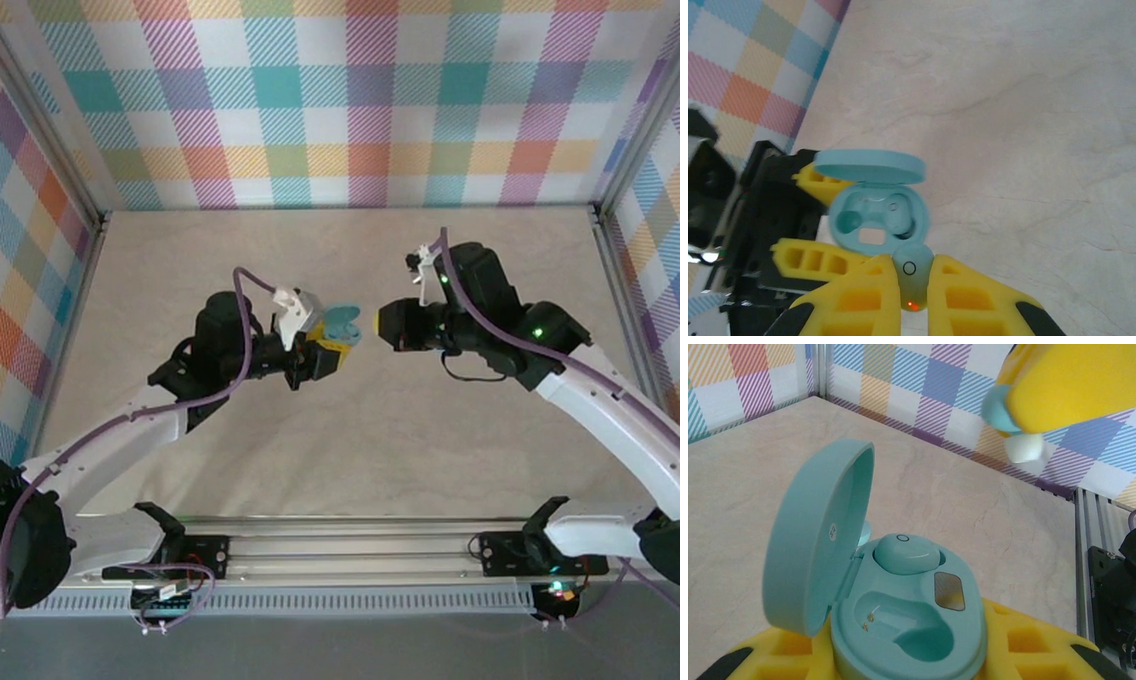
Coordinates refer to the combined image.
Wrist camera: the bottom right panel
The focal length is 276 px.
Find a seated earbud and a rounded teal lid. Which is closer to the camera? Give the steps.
Seated earbud: at (906, 554), depth ≈ 8.4 cm
Rounded teal lid: at (817, 539), depth ≈ 5.1 cm
Depths: 5.1 < 8.4
Closer: rounded teal lid
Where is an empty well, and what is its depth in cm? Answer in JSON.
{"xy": [902, 627], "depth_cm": 6.9}
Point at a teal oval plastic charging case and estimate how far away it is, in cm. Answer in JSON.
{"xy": [918, 641], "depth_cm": 6.9}
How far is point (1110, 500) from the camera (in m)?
0.648
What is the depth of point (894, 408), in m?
0.752
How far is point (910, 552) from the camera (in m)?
0.085
